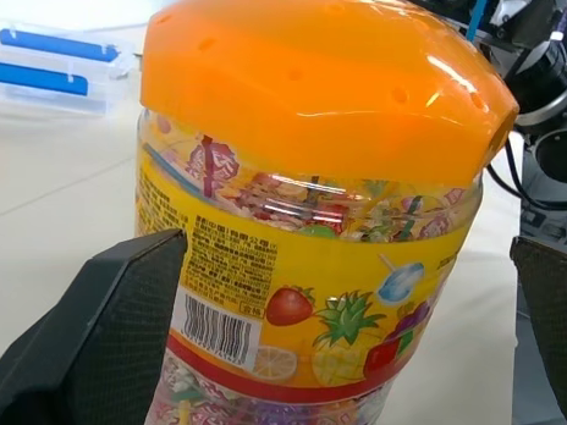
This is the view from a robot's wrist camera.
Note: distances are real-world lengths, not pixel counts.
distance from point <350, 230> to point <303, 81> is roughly 4.2 cm
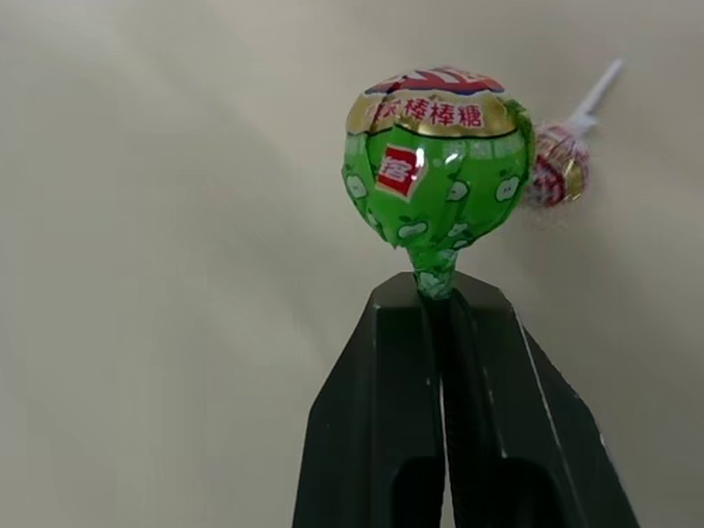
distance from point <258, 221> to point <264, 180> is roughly 1.2 cm
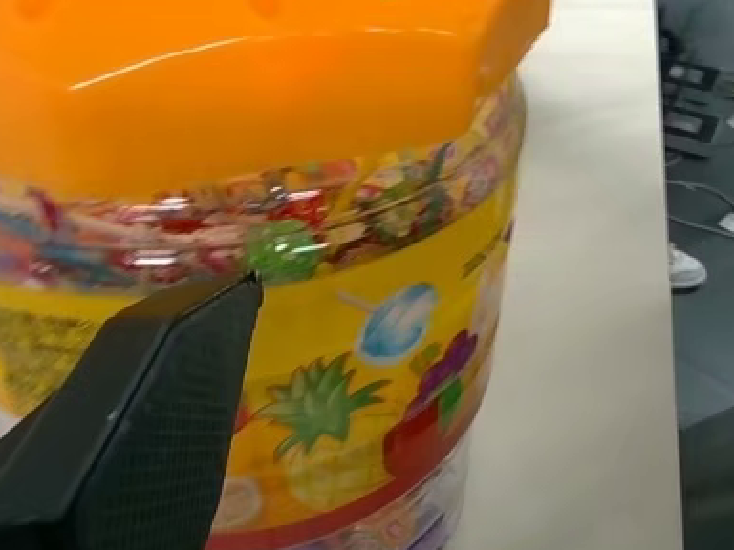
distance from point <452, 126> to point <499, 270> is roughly 5.5 cm
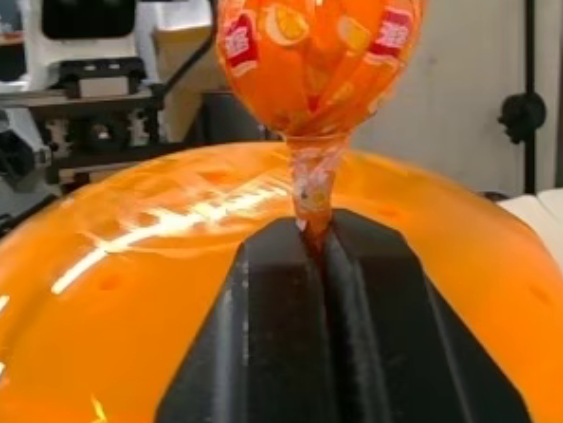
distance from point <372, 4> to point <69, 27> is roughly 23.7 cm
